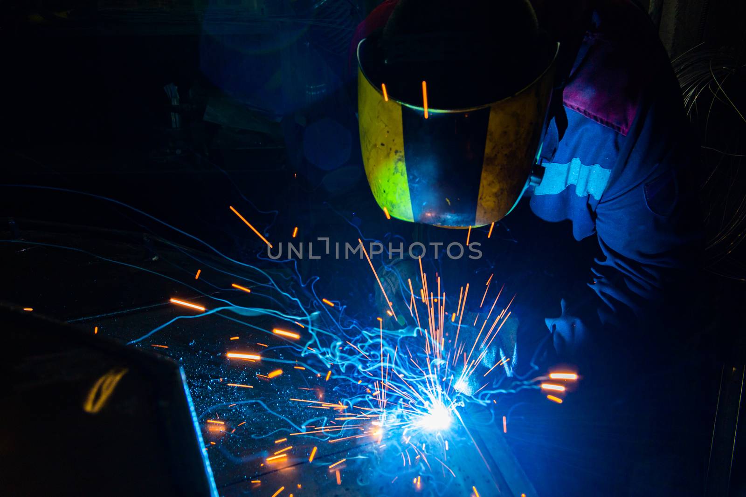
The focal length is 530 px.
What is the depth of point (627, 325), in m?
0.79
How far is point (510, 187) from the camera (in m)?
0.69
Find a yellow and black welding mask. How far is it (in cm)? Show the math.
Pixel: (448, 143)
Edges: (360, 139), (536, 149)
Span in the image = sqrt((536 - 360)**2 + (149 - 139)**2) = 176 px
Actual span ~ 22.0 cm
Distance = focal length * actual span / span in the image = 530 * 22.0 / 176 = 66.2 cm
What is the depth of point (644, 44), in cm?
74.9
